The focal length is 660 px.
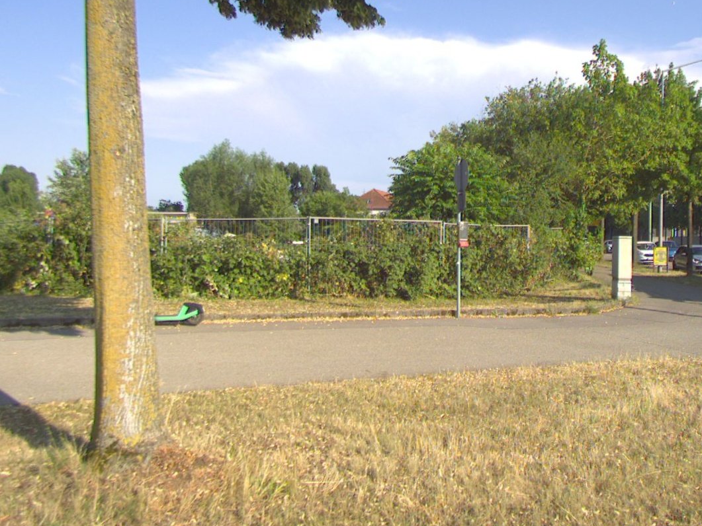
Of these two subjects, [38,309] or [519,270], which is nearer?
[38,309]

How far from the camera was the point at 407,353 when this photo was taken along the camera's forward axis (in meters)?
7.96

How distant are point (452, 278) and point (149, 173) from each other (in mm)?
13402

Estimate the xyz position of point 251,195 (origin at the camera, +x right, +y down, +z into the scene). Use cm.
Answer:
(-1189, -783, 8130)

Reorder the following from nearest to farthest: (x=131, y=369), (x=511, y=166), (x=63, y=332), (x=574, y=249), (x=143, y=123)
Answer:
(x=143, y=123) < (x=131, y=369) < (x=63, y=332) < (x=511, y=166) < (x=574, y=249)

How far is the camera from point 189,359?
7.51 m

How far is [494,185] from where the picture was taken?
19871 millimetres

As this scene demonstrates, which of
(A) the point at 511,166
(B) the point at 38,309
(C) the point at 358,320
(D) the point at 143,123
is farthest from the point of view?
(A) the point at 511,166

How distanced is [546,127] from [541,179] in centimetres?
470

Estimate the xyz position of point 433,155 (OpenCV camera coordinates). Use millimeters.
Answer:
(2445, -3024, 19070)

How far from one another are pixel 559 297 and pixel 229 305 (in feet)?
25.6

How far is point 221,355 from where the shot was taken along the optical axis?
25.5 feet

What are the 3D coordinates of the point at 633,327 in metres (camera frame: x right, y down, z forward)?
(4.74, 1.05, 10.63)

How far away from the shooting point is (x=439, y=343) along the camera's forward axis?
340 inches

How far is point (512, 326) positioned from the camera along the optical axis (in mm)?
10542

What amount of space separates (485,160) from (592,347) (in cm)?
1282

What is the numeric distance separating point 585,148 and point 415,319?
14543 mm

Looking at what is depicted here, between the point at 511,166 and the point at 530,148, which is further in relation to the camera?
the point at 530,148

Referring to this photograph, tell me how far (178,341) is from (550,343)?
16.2 feet

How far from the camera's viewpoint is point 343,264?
16438 mm

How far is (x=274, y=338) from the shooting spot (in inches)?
349

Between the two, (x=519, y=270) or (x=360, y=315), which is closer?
(x=360, y=315)

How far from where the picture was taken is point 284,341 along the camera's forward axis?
8.63 meters
